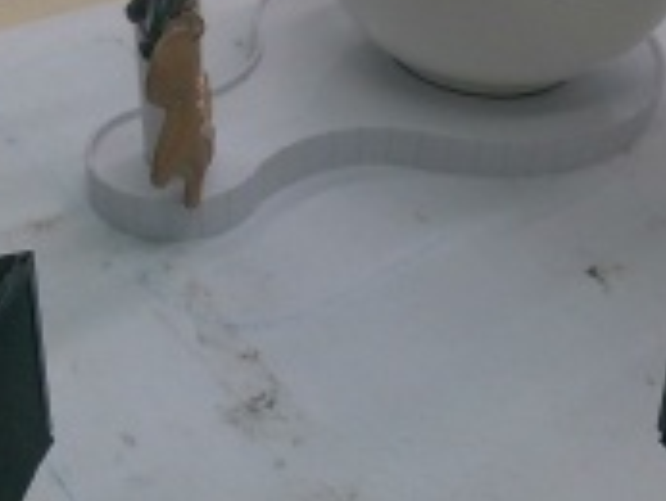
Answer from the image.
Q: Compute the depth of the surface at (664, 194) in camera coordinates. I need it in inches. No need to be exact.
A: approximately 12 in
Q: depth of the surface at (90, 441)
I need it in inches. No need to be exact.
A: approximately 8 in
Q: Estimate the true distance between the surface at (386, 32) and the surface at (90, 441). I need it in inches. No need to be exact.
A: approximately 7 in
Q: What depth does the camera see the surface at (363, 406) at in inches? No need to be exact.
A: approximately 9 in
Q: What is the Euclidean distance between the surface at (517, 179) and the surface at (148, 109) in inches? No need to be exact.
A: approximately 5 in
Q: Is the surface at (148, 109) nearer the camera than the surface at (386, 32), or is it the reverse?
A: the surface at (148, 109)
